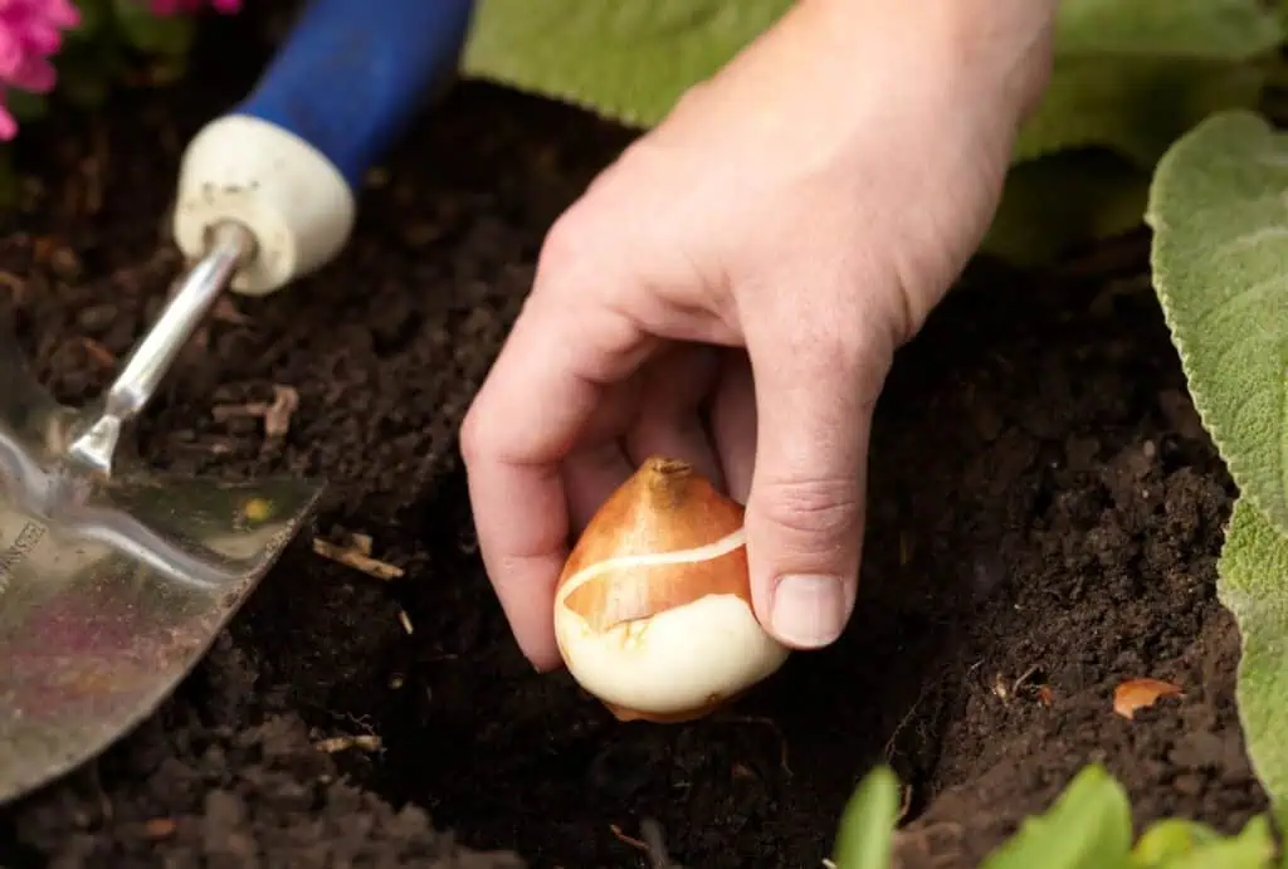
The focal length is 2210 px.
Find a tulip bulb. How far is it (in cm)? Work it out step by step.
Position in the image: (662, 600)
Edge pixels: (657, 458), (669, 721)
Size in the image = sqrt((669 - 657)^2 + (721 - 458)^2) = 263 px
Actual size: about 4.7 cm
Depth = focal length * actual size / size in the image = 2210 * 4.7 / 263 = 39.5 cm
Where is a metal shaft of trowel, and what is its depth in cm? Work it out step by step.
Position in the image: (164, 343)
Edge pixels: (82, 463), (242, 225)
Size in the image = sqrt((242 - 82)^2 + (463 - 225)^2) = 287 px
Actual size: about 5.9 cm
Depth = focal length * actual size / size in the image = 2210 * 5.9 / 287 = 45.4 cm
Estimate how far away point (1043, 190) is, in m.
0.497
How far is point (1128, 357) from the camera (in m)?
0.464
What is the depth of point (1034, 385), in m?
0.459
